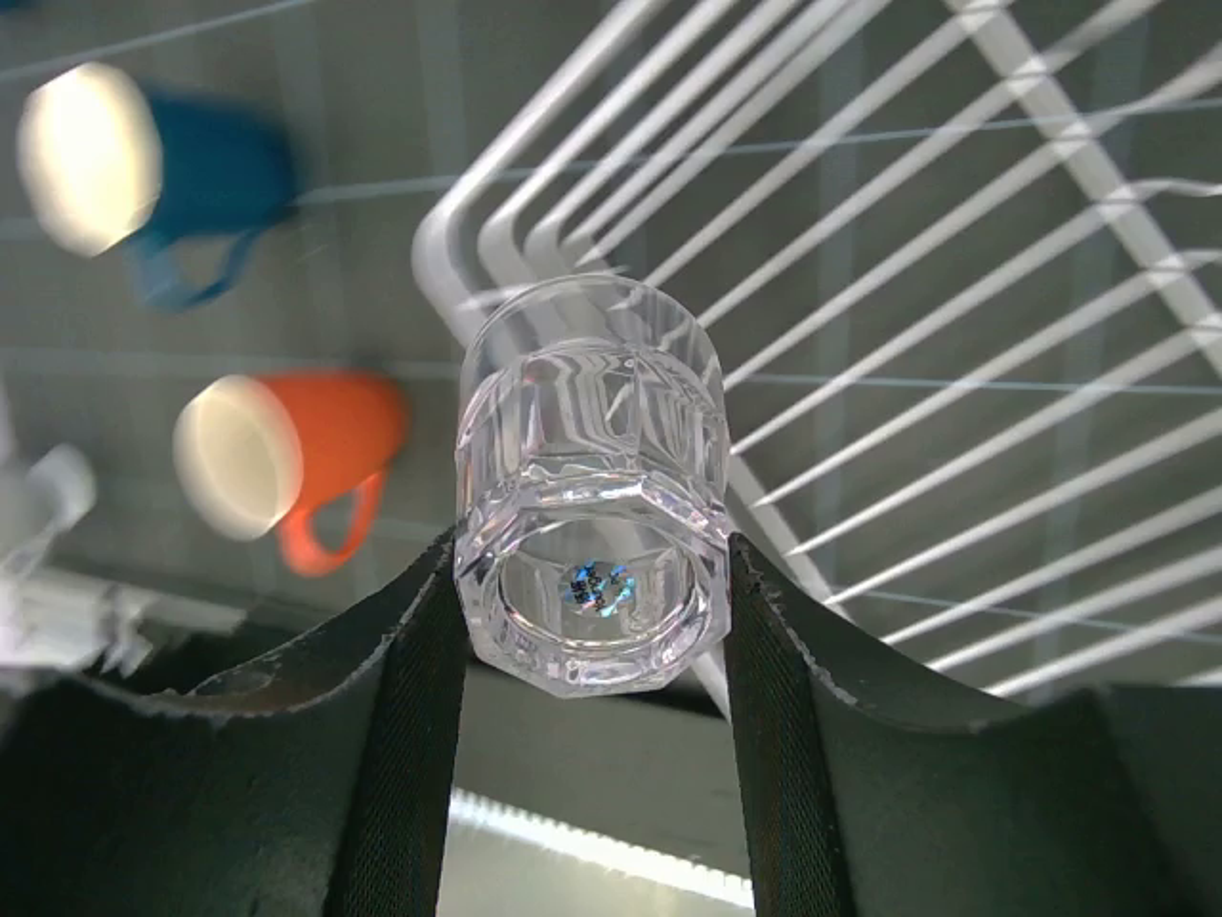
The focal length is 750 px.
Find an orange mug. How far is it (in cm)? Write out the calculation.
Position in the image: (277, 425)
Opposite edges: (182, 414), (380, 490)
Size in pixels = sqrt((380 - 182)^2 + (490 - 414)^2) = 212 px
True size: about 11.8 cm
Depth = focal length * true size / size in pixels = 750 * 11.8 / 212 = 41.7 cm
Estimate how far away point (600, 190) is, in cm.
39.1
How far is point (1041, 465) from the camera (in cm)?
33.2
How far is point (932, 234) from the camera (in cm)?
32.9
